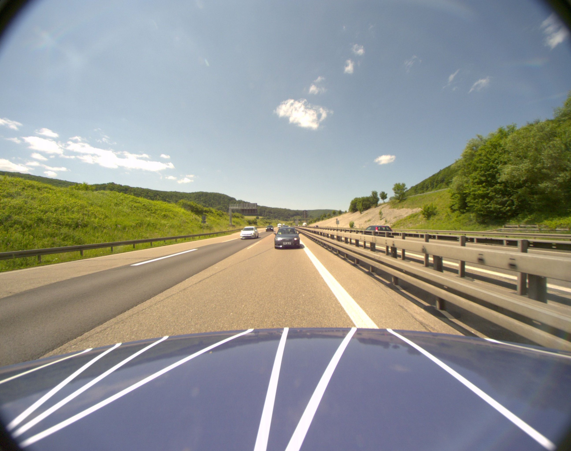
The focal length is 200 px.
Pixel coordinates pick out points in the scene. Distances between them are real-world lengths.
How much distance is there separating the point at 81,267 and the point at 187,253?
5.01 m

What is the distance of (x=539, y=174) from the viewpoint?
20720 mm

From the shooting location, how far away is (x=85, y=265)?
1000 centimetres

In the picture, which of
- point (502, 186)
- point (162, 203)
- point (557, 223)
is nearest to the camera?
point (557, 223)

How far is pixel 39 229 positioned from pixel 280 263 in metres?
16.7

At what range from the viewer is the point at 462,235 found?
73.1 ft

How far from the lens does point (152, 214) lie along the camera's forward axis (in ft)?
96.8

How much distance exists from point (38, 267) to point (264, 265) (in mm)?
10670

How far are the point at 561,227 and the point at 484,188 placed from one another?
7949mm

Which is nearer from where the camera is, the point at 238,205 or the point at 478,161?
the point at 478,161

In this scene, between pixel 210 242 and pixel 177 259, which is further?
pixel 210 242

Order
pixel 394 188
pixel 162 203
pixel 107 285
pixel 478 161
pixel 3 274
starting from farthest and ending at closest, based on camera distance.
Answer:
pixel 394 188, pixel 162 203, pixel 478 161, pixel 3 274, pixel 107 285

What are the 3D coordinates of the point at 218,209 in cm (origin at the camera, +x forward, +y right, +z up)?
(7083, -2406, 627)

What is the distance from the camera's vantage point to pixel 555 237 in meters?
14.4

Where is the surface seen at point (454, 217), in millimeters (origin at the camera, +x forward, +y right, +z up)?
(30586, 25599, 1547)

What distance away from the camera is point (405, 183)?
205 feet

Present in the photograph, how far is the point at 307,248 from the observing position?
1375 centimetres

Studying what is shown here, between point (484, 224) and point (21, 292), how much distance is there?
36006 mm

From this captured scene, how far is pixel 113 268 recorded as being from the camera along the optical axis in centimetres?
893

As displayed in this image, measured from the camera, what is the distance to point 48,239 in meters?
13.2

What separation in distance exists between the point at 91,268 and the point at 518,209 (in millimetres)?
35643

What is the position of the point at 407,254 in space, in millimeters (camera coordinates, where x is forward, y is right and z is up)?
(3814, 2303, -517)
